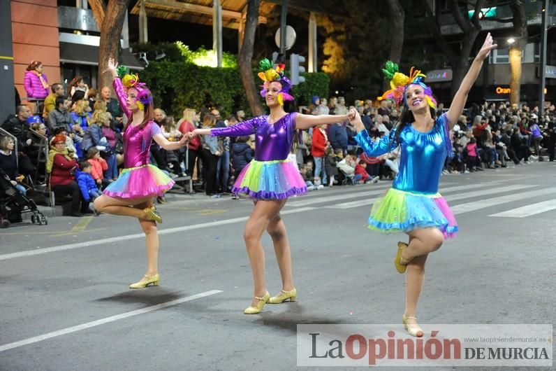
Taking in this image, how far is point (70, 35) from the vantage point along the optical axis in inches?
970

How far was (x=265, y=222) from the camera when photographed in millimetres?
6215

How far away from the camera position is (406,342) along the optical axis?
520 cm

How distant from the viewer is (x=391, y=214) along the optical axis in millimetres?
5500

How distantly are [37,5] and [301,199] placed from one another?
11.9 m

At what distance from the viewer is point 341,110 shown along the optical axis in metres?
20.8

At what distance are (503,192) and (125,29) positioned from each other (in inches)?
658

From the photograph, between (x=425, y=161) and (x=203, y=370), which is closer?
(x=203, y=370)

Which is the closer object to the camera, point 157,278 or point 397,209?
point 397,209

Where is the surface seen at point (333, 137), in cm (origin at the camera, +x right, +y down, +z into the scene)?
(162, -140, 1952)

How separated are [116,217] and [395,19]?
19234 millimetres

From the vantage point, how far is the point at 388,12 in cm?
3688

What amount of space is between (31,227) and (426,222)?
8.45m

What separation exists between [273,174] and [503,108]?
26.0 m

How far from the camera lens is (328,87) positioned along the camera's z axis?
36.4 m

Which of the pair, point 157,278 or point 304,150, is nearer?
point 157,278

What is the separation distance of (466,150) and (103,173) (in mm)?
14238

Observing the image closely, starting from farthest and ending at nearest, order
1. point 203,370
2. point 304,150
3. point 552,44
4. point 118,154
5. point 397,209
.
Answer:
point 552,44 > point 304,150 > point 118,154 > point 397,209 > point 203,370

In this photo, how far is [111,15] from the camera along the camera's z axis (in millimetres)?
17188

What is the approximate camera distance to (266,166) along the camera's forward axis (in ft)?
20.7

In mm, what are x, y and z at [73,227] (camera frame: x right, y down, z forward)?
(-3575, 727, 11703)

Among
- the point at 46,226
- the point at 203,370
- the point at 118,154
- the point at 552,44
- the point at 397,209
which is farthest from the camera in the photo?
the point at 552,44

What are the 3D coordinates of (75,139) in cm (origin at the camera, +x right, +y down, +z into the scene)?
(-434, -98, 1431)
